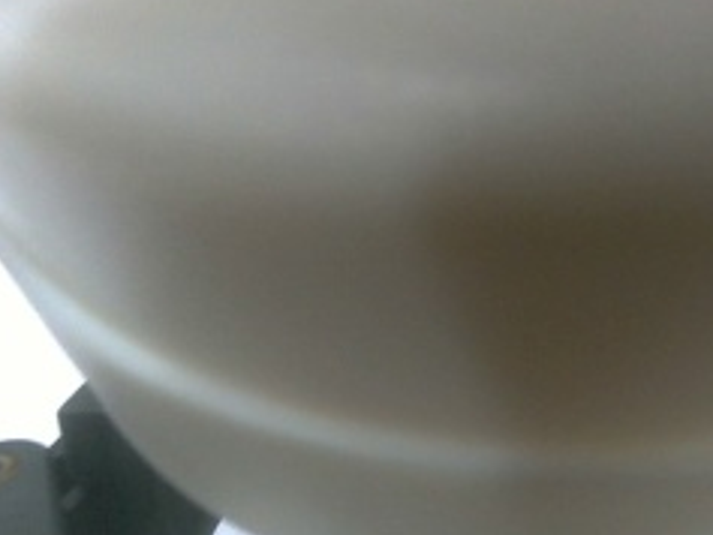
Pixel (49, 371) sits 164 millimetres from the camera.
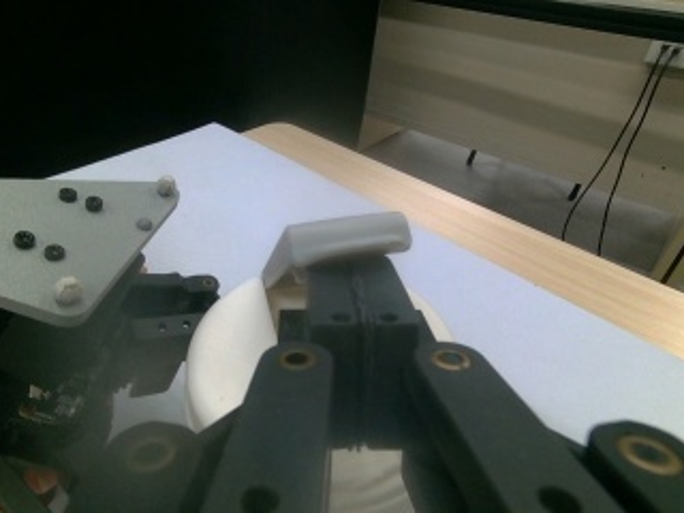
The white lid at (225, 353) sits 121 millimetres from the camera.
